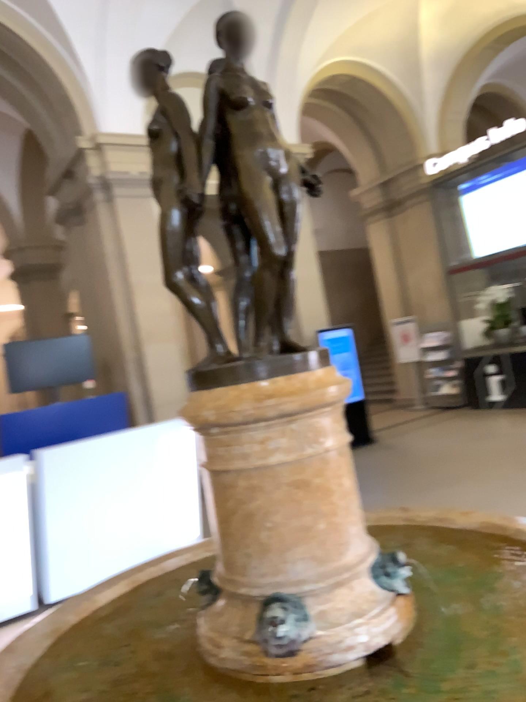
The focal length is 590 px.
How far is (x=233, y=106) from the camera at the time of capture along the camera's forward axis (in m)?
1.63

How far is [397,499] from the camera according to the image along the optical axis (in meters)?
2.75

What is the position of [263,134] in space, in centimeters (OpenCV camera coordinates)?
(0, -59, 163)

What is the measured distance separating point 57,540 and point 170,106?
3.70 m

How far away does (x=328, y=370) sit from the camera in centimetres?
165

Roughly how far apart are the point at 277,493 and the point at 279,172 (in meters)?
0.88

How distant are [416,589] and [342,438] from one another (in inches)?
26.3

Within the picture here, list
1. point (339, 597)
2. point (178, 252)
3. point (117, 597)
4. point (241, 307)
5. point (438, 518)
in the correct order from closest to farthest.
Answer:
point (339, 597) < point (178, 252) < point (241, 307) < point (117, 597) < point (438, 518)

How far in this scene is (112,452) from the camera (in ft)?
15.7

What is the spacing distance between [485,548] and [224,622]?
1.11 m

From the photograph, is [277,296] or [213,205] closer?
[277,296]

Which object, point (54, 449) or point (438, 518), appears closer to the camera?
point (438, 518)

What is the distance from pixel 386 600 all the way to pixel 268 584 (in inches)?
12.9

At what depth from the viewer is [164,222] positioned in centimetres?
171

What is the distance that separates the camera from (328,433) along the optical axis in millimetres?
1609

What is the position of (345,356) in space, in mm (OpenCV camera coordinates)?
(243, 23, 1770)

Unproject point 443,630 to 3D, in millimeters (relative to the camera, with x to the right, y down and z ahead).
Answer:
(517, 810, 1699)

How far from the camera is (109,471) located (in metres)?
4.82

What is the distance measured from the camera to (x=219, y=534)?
1.66 meters

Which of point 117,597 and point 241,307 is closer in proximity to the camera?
point 241,307

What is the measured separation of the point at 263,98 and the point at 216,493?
3.66ft

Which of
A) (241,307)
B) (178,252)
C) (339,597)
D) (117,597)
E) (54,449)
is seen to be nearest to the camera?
(339,597)

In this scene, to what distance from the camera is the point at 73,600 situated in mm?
2158
